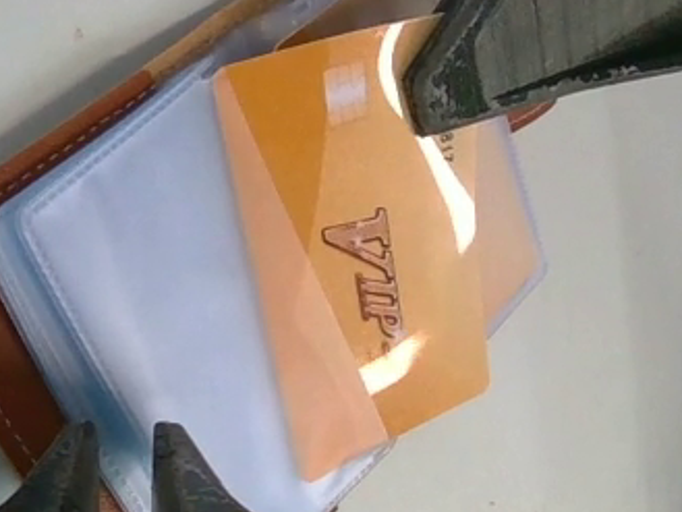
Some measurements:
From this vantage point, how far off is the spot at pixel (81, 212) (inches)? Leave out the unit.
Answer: 5.6
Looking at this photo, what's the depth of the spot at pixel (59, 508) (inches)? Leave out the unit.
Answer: 3.8
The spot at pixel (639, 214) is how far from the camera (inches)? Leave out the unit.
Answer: 12.7
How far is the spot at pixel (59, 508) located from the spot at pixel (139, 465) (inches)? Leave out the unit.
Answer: 2.1
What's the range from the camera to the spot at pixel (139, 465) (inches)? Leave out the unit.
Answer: 5.9
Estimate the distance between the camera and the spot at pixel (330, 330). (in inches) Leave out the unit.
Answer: 7.2
